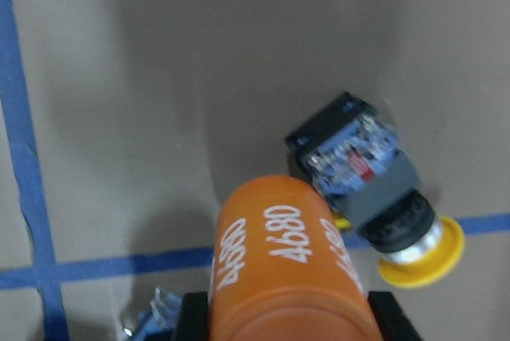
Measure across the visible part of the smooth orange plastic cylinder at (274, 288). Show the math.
Physical size ≈ 4.1 cm
Opposite edges: (211, 288), (360, 288)
Size in pixels = 360 - 211 = 149 px
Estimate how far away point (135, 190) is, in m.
0.208
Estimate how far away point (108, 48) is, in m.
0.189
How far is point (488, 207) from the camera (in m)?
0.239
